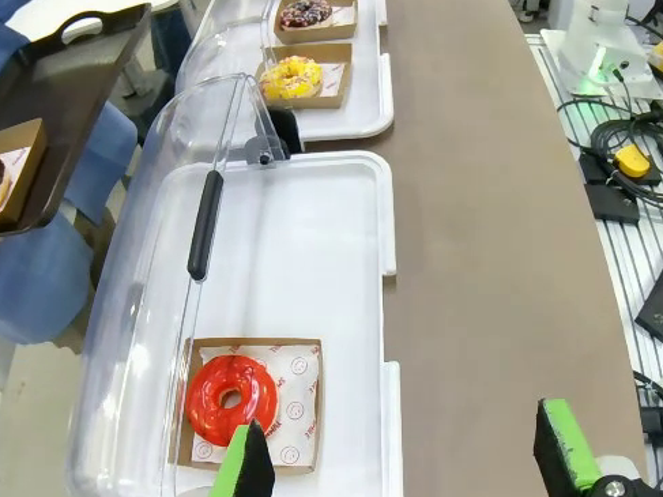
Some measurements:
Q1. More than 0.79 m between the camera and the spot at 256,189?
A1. No

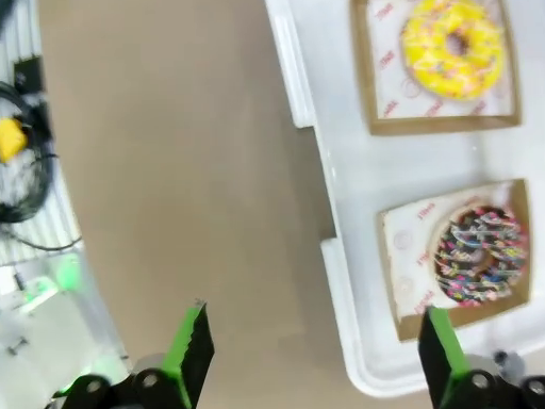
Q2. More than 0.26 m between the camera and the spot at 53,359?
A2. Yes

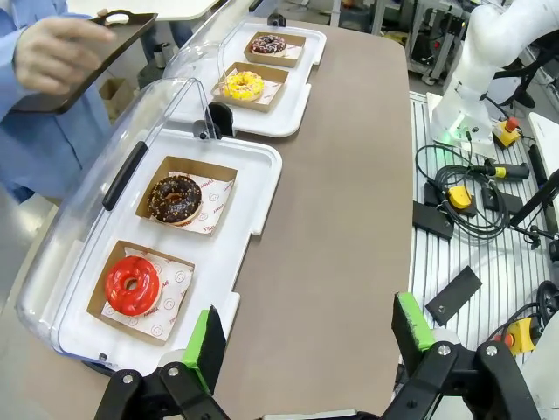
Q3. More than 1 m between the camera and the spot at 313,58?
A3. No

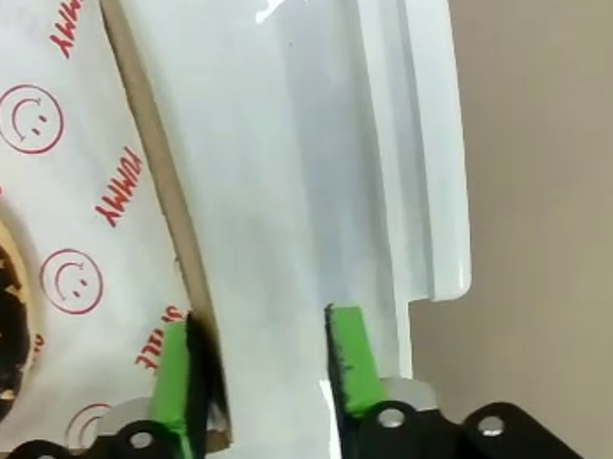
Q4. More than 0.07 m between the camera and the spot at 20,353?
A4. Yes

